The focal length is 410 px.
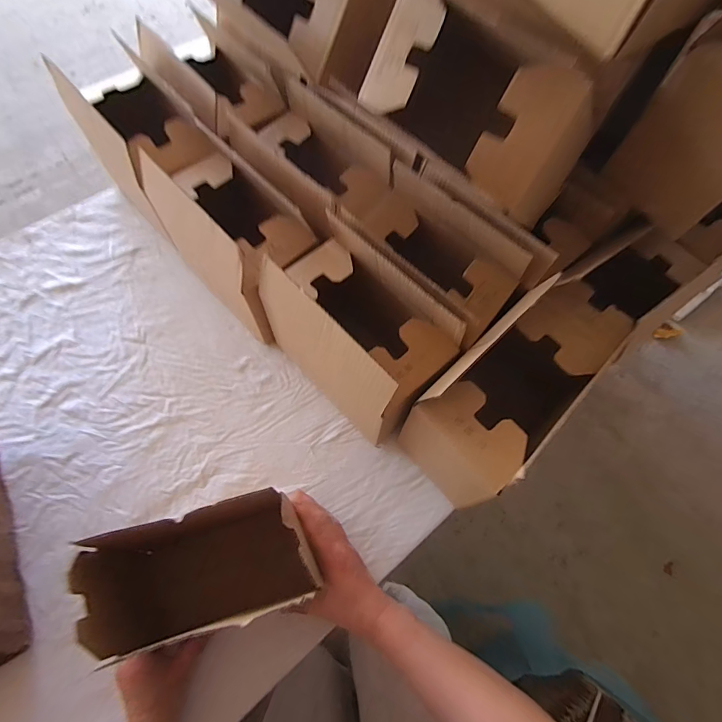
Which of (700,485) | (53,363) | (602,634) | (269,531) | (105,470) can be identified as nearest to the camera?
(269,531)

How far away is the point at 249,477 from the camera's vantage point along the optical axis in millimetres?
583

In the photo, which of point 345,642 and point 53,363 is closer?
point 53,363

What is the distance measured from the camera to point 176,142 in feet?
2.01

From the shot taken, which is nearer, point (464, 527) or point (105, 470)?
point (105, 470)

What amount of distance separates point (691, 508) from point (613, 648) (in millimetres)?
548

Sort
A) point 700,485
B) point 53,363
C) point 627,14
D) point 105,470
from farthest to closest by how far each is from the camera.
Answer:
1. point 700,485
2. point 53,363
3. point 105,470
4. point 627,14

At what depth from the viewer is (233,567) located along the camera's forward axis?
481 millimetres

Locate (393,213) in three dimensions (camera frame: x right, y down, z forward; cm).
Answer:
(4.8, -21.5, 59.8)

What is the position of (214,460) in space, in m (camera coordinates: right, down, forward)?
(-0.211, 0.143, 0.591)

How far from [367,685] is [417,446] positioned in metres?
0.41

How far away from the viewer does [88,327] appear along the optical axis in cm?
67.8

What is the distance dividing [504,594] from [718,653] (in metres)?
0.61

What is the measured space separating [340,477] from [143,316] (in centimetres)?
42.1

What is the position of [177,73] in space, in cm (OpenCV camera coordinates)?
(-27.7, -43.3, 61.8)

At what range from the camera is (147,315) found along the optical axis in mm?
682

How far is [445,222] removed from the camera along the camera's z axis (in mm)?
568

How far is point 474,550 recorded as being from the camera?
1201mm

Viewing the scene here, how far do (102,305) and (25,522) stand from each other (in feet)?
1.11

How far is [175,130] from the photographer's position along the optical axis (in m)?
0.61

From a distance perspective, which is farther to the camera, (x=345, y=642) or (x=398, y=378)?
(x=345, y=642)

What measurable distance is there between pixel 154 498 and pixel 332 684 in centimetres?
43.2

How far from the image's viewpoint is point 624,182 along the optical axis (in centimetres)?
52.8
